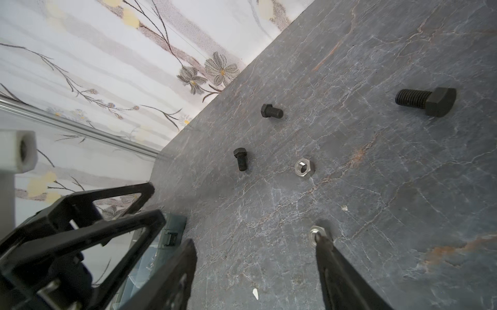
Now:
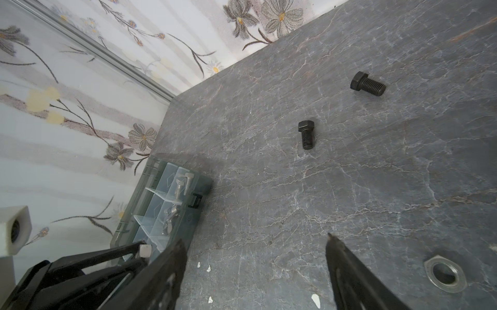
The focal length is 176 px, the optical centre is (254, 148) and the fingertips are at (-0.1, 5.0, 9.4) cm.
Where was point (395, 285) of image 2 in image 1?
[298, 259]
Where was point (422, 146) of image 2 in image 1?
[305, 148]
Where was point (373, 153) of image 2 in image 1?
[280, 161]
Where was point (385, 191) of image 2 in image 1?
[288, 188]
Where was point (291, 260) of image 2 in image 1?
[239, 265]
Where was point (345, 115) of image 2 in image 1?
[264, 137]
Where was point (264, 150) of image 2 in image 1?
[218, 180]
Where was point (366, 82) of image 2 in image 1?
[270, 110]
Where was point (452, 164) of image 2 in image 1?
[320, 155]
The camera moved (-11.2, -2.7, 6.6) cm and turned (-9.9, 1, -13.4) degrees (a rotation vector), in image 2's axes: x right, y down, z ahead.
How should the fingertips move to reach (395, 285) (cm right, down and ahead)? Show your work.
Match in image 1: (298, 259)
Lens distortion: small
Corrected for the turn = (298, 259) rotated by (9.9, -1, 13.4) degrees = (270, 226)
Shift in x = 270 - 395 = -125 px
Pixels from centre = 270 - 254 = 16 px
Depth = (focal length * move right - pixels from centre * move ahead) / shift = (176 * (-11.2) - 16 * 6.6) / (-125) = (-1971.2 - 105.6) / (-125) = -2076.8 / (-125) = 16.6 cm
Right of the camera: about 13.2 cm
Down from the camera: about 12.1 cm
Offset = (right, down, depth) - fingertips = (13.2, 12.1, 16.6) - (-0.1, 5.0, 9.4) = (13.3, 7.1, 7.2) cm
Is that point where the fingertips would close? no
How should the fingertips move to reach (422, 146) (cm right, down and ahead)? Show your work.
Match in image 1: (305, 148)
Lens distortion: small
Corrected for the turn = (305, 148) rotated by (9.9, -1, 13.4) degrees = (304, 129)
Shift in x = 304 - 422 = -118 px
Pixels from centre = 304 - 254 = 50 px
Depth = (focal length * move right - pixels from centre * move ahead) / shift = (176 * (-11.2) - 50 * 6.6) / (-118) = (-1971.2 - 330) / (-118) = -2301.2 / (-118) = 19.5 cm
Right of the camera = (x - centre x) * depth / focal length = (422 - 254) * 19.5 / 176 = 18.6 cm
Down from the camera = (y - centre y) * depth / focal length = (146 - 148) * 19.5 / 176 = -0.2 cm
Offset = (right, down, depth) - fingertips = (18.6, -0.2, 19.5) - (-0.1, 5.0, 9.4) = (18.7, -5.2, 10.1) cm
Is that point where the fingertips would close? no
